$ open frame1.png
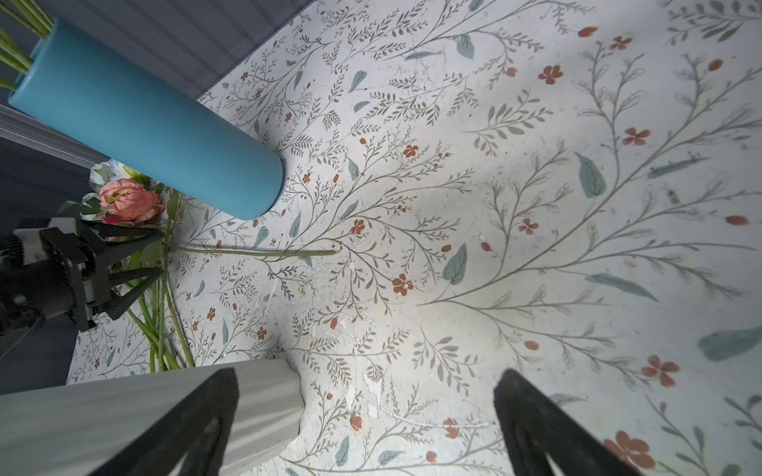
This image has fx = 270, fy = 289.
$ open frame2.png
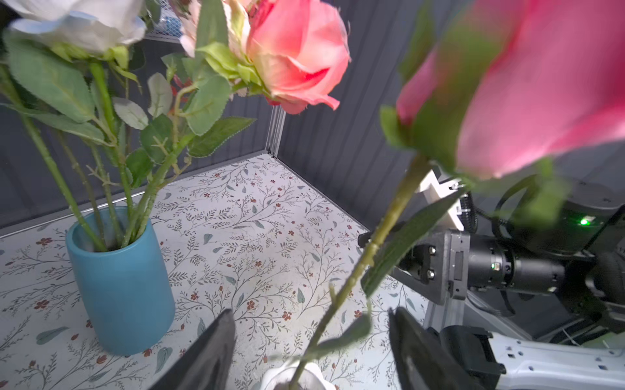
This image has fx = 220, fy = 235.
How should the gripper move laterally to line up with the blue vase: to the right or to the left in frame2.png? left
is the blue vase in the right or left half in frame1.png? left
